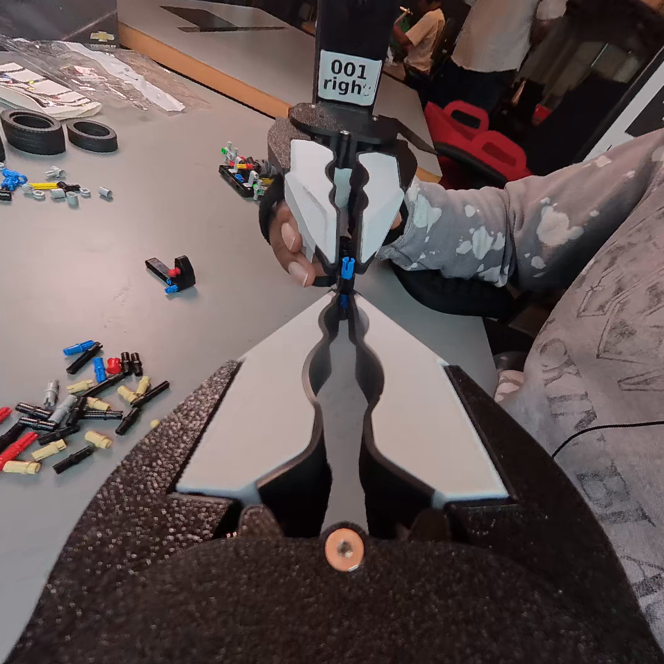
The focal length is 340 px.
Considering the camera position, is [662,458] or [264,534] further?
[662,458]

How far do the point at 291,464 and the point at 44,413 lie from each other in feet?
0.595

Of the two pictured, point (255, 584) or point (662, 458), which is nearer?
point (255, 584)

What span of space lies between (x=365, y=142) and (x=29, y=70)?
483 mm

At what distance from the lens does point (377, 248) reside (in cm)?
15.8

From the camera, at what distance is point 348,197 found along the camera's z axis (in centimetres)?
23.0

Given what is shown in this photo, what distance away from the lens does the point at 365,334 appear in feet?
0.352

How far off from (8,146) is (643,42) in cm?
698.1

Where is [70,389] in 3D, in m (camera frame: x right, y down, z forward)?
(-0.145, 0.032, 0.195)

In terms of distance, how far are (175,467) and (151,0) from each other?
3.678 feet

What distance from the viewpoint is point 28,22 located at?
0.450 meters

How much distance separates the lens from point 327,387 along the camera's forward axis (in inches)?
10.29

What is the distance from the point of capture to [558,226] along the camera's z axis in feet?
1.139

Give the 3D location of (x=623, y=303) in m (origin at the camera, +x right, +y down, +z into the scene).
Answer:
(0.210, -0.020, 0.233)

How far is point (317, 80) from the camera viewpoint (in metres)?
0.227

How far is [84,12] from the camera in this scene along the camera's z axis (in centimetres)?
49.8

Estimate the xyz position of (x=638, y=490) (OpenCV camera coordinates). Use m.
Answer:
(0.173, 0.090, 0.181)

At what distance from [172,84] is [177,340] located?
512 mm

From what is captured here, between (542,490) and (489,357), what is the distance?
328 mm

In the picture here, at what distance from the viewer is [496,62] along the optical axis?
1550 mm

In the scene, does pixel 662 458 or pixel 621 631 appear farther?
pixel 662 458
